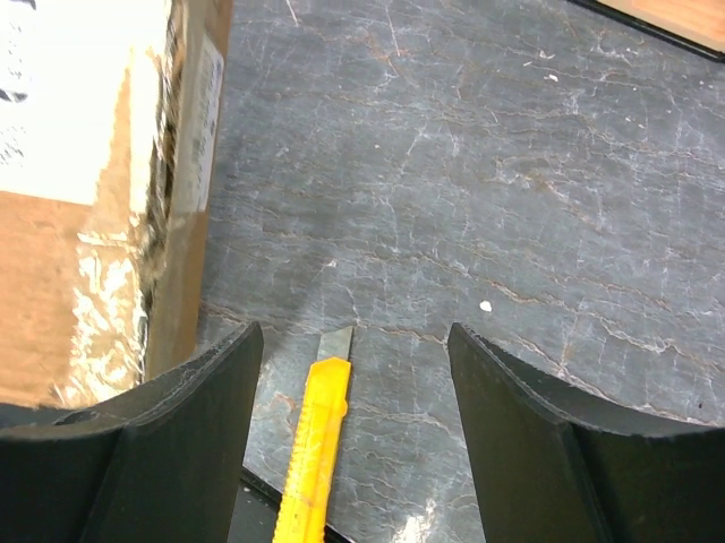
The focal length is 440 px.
Q1. From where the camera sits, does pixel (392, 190) lie nearer than pixel (122, 27)?
A1. no

Q2. By how much does the camera's distance to pixel (694, 104) exceed its distance to pixel (249, 342)? Measure in centimeters. Just the number.
A2. 20.5

Q3. Range to pixel (337, 508)? Measure in centimeters. Just the number.
A3. 22.8

